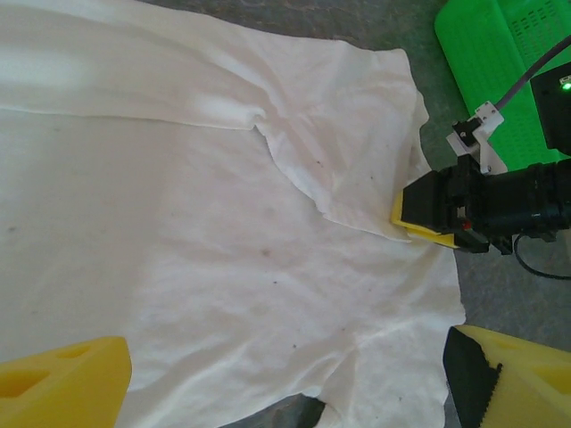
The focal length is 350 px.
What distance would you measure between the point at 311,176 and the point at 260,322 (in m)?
0.146

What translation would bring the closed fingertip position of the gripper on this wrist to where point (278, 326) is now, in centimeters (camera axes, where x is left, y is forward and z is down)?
(0.3, 20.4, 6.1)

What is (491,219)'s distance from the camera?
1.002 feet

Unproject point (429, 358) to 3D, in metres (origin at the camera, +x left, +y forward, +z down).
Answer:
(-0.163, 0.382, 0.157)

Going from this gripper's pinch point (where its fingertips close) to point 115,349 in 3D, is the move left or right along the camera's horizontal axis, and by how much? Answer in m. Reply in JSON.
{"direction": "left", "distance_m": 0.043}

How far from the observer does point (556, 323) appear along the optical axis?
536mm

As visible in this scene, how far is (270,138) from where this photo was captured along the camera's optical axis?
329 mm

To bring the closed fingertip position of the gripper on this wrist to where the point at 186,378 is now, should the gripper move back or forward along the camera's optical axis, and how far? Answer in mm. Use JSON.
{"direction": "forward", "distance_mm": 160}

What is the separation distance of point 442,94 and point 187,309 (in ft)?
1.504

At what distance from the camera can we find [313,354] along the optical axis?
31.1 centimetres

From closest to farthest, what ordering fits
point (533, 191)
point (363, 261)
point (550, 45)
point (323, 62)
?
point (533, 191)
point (363, 261)
point (323, 62)
point (550, 45)

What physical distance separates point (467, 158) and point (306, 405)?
261 mm

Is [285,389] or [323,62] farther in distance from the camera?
[323,62]

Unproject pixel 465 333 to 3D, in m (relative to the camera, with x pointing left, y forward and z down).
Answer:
(-0.045, 0.084, 0.029)

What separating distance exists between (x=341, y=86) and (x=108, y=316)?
327 millimetres

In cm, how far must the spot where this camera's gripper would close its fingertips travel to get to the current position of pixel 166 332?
18.6

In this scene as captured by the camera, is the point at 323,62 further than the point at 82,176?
Yes

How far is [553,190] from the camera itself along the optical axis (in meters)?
0.276

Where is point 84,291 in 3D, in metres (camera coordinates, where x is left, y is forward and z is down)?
(0.132, 0.233, 0.051)

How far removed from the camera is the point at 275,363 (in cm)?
29.1

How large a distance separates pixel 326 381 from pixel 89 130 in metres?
0.283

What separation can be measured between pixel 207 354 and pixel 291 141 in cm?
20.3

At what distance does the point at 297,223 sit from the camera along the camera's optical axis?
32.8cm

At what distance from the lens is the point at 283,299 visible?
305mm

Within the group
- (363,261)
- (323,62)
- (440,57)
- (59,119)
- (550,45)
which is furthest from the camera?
(550,45)

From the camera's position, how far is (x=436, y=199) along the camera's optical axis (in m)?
0.334
